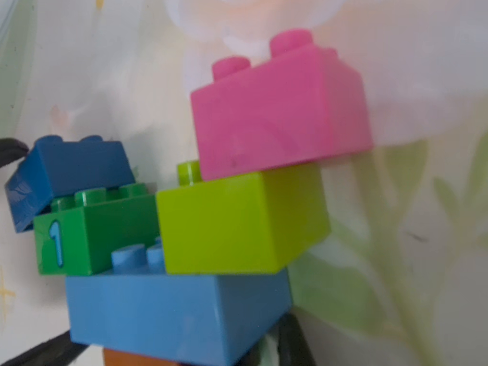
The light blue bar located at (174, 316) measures 0.8 inches across.
